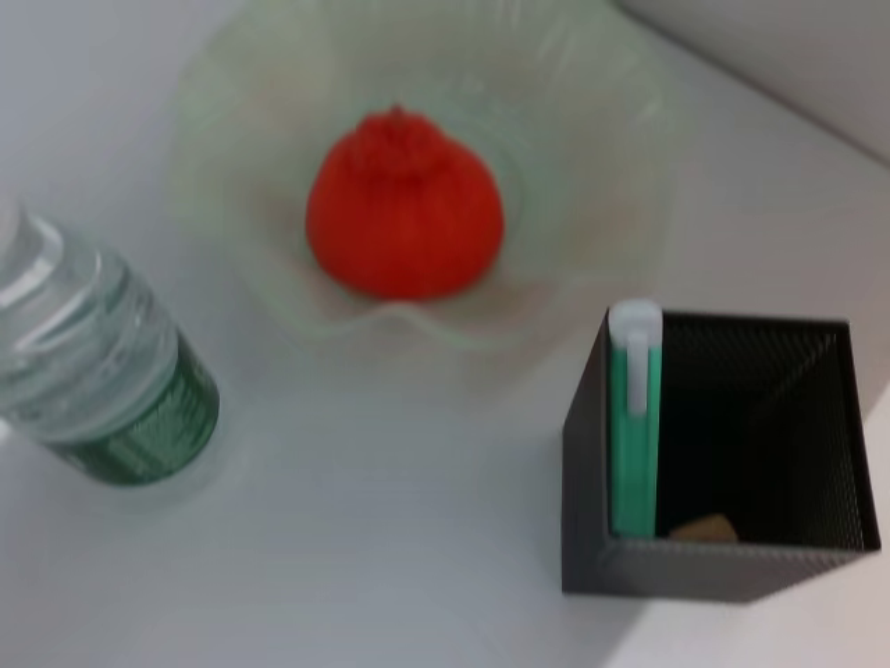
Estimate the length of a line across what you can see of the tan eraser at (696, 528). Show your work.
True span ≈ 2.1 cm
Endpoints: (676, 528), (733, 528)
Span in the image = 733 - 676 = 57 px
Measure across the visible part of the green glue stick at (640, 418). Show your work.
True span ≈ 1.5 cm
Endpoints: (611, 418), (658, 418)
Span in the image = 658 - 611 = 47 px
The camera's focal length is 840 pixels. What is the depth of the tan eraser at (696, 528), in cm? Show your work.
Depth = focal length × true span / span in the image = 840 × 2.1 / 57 = 30.9 cm
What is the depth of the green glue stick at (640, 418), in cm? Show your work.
Depth = focal length × true span / span in the image = 840 × 1.5 / 47 = 26.8 cm
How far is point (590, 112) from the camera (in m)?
0.397
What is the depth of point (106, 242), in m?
0.395
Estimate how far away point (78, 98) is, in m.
0.438
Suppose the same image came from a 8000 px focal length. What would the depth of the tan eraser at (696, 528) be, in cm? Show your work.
Depth = focal length × true span / span in the image = 8000 × 2.1 / 57 = 294.7 cm
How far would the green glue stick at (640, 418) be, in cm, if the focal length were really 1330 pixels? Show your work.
Depth = focal length × true span / span in the image = 1330 × 1.5 / 47 = 42.4 cm
